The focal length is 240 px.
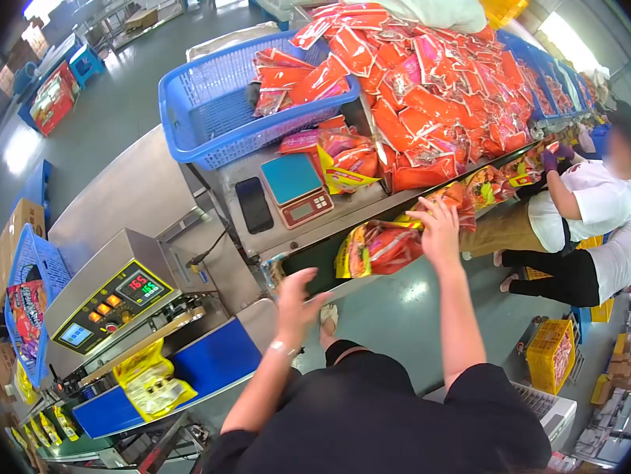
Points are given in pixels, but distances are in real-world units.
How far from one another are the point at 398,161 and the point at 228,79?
69.3cm

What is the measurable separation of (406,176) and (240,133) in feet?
1.676

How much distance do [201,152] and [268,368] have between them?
526 millimetres

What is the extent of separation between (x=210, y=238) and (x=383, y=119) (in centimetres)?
68.6

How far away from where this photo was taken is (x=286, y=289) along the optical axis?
42.5 centimetres

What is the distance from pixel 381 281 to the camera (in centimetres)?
133.0

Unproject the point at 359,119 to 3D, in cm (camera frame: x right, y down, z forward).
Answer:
(14.9, -40.1, 75.2)

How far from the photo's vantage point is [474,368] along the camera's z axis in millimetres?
287

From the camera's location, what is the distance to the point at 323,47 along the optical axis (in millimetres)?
653

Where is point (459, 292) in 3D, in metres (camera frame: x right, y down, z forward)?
(0.255, 0.098, 0.367)

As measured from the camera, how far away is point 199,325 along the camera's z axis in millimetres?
643

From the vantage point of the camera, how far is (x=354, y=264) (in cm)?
55.6

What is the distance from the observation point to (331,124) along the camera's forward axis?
29.26 inches

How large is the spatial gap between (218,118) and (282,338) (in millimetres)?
762

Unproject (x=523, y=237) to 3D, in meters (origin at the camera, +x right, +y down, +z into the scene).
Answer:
(0.939, -0.003, 0.796)

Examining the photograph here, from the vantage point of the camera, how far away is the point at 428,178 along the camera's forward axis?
27.69 inches

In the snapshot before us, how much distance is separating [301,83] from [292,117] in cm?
16.2

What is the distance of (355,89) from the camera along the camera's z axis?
0.619 m
